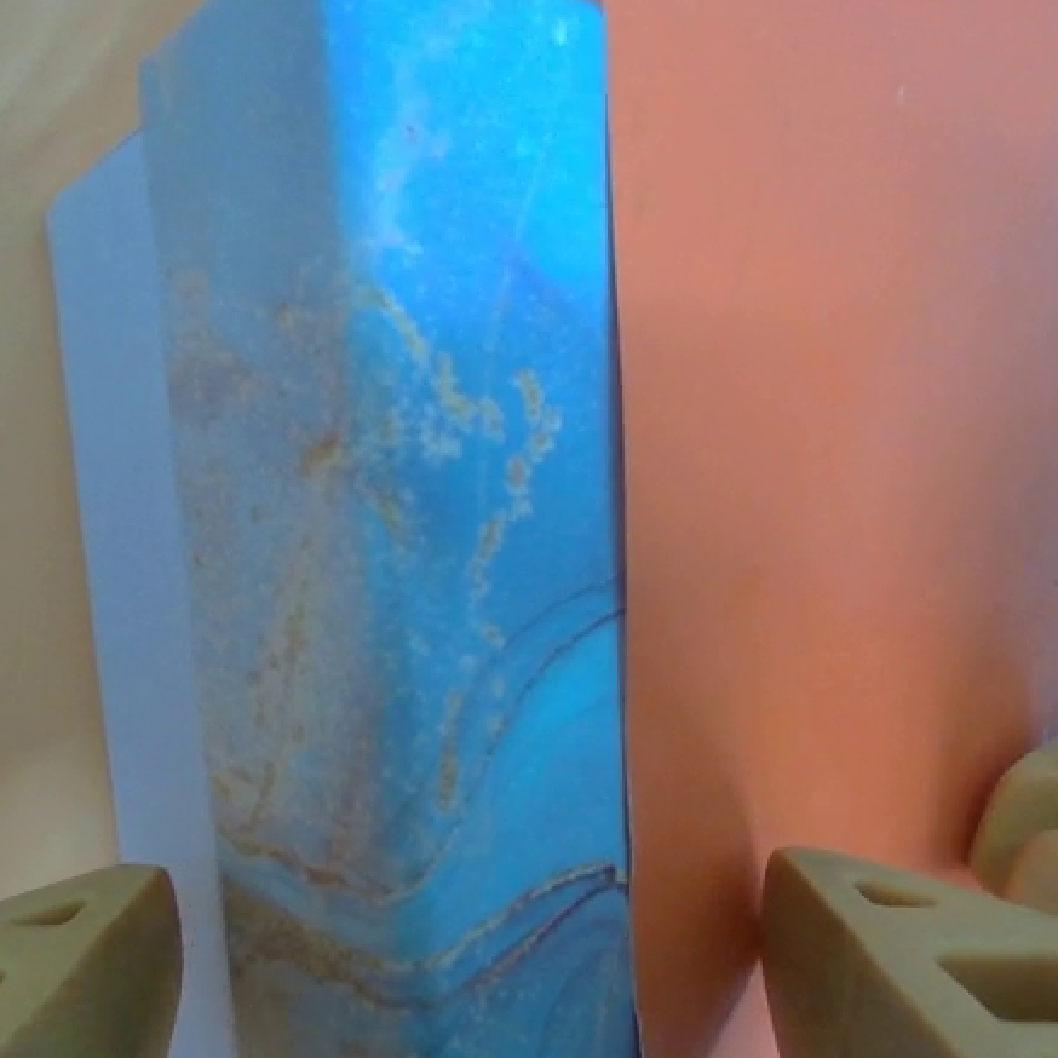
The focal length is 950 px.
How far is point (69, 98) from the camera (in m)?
0.113
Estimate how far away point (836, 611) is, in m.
0.102
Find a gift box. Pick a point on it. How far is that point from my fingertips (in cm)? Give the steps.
Where the fingertips would meet: pixel (460, 897), depth ≈ 9.4 cm
Gift box: pixel (393, 584), depth ≈ 6.3 cm
Ahead = object depth − fingertip depth = 6.3 − 9.4 = -3.1 cm
Right of the fingertips ≈ -0.5 cm
Down from the fingertips ≈ -3.2 cm
Distance = √(ahead² + right² + down²) = √((-3.1)² + (-0.5)² + (-3.2)²) = 4.5 cm
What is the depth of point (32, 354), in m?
0.112
